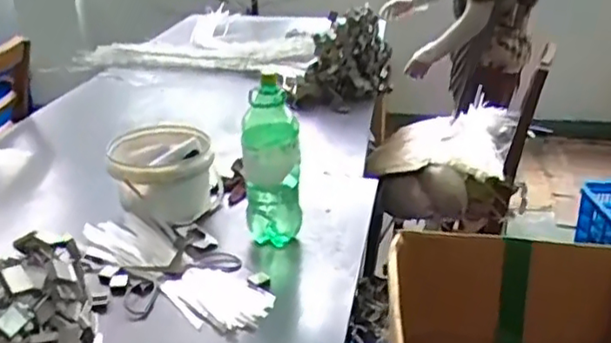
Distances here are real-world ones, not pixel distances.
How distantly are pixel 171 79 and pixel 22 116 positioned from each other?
831mm

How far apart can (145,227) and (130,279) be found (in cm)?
15.6

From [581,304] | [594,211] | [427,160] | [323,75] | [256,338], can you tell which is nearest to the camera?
[256,338]

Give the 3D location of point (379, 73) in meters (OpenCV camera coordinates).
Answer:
(0.296, -0.394, 2.566)

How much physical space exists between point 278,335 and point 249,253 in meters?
0.23

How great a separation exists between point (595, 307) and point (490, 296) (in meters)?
0.19

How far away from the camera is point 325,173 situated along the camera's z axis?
1.57 meters

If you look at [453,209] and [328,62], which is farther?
[328,62]

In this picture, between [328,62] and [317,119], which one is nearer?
[317,119]

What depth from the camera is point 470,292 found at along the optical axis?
122.0 centimetres

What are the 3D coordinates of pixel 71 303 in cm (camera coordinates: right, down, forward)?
(-28.9, 16.3, 78.7)

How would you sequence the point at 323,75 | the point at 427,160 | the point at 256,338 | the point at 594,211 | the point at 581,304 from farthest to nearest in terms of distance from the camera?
1. the point at 594,211
2. the point at 323,75
3. the point at 427,160
4. the point at 581,304
5. the point at 256,338

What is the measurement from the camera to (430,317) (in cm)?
126.9

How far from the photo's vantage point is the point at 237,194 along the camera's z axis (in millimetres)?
1412

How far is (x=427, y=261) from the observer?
1224 mm

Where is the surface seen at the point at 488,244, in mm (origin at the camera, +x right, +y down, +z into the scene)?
(333, 132, 1158)

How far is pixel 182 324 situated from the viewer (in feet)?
3.33

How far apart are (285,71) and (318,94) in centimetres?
31.9

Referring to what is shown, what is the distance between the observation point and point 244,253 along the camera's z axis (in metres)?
1.20

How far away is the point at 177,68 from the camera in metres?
2.77

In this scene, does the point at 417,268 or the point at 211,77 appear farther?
the point at 211,77

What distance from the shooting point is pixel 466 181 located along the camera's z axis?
1903mm

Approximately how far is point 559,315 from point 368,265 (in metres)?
0.68
